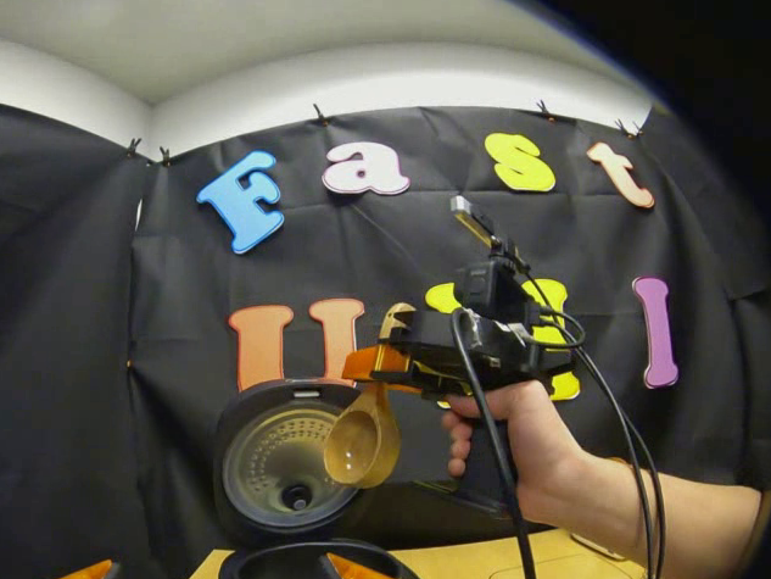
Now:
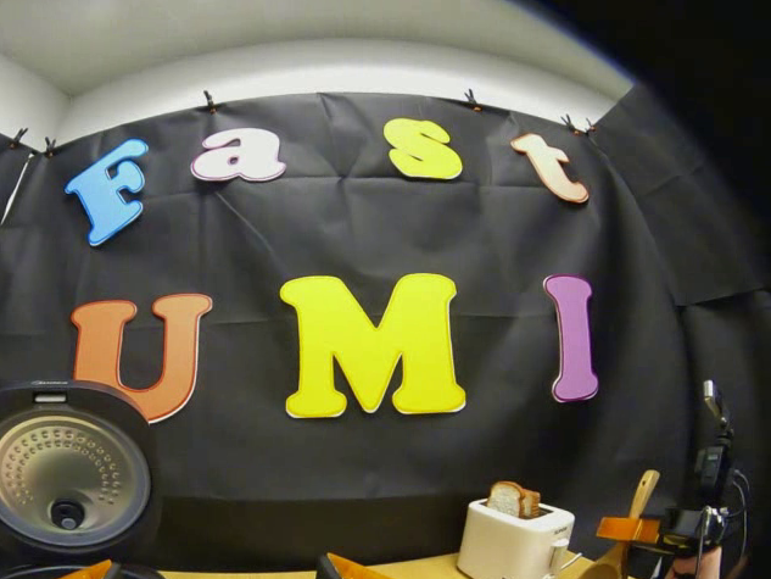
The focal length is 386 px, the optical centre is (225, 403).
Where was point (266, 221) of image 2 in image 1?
[402, 231]
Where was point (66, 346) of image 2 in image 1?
[227, 349]
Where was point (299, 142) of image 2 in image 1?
[414, 156]
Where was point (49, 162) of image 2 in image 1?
[169, 172]
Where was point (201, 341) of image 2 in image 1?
[358, 342]
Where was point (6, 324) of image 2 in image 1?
[160, 329]
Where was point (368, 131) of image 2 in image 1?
[471, 145]
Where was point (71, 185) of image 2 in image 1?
[202, 195]
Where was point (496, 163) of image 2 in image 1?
[579, 174]
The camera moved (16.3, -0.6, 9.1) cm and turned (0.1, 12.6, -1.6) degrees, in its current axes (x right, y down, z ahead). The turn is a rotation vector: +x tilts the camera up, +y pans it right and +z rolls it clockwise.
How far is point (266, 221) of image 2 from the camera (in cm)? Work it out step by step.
In image 1: (402, 231)
Lens distortion: too large to triangulate
Estimated depth: about 71.1 cm
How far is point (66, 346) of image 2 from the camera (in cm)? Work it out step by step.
In image 1: (227, 349)
Lens distortion: too large to triangulate
Estimated depth: about 80.2 cm
